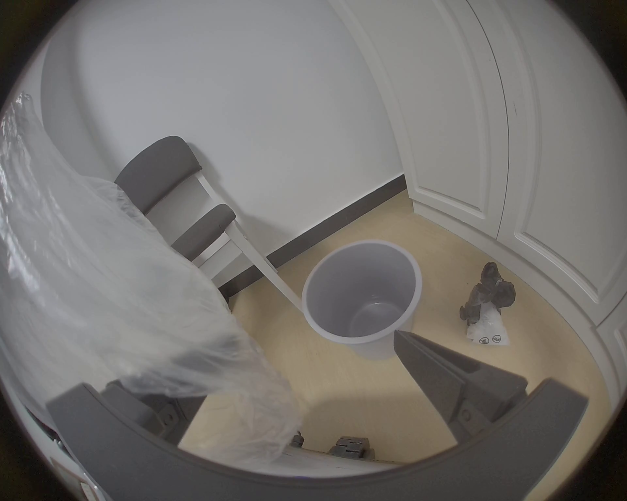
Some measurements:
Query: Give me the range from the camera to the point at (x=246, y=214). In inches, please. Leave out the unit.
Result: 28.3
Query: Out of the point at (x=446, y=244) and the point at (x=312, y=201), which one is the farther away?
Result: point at (x=312, y=201)
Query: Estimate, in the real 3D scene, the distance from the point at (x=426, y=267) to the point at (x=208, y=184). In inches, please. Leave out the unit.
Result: 33.4
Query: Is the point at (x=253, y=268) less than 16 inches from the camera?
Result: no
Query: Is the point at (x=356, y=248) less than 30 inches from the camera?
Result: yes
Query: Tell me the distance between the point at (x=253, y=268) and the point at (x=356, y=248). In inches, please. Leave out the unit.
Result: 25.0
